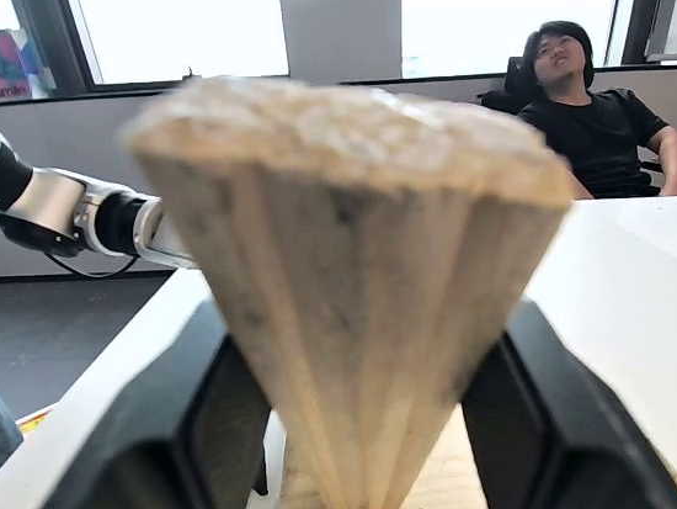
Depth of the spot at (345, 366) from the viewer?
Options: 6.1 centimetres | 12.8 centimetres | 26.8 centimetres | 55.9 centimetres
6.1 centimetres
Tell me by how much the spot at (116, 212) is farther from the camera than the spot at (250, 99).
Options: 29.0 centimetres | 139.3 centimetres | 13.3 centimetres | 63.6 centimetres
29.0 centimetres
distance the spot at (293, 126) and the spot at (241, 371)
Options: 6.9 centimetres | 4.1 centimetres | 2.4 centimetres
4.1 centimetres
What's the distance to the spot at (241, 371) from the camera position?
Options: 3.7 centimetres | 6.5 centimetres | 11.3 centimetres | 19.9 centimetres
6.5 centimetres
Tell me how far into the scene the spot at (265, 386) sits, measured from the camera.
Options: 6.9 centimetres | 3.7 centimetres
6.9 centimetres
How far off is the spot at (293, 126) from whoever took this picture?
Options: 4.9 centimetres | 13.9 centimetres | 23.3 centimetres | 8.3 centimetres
4.9 centimetres
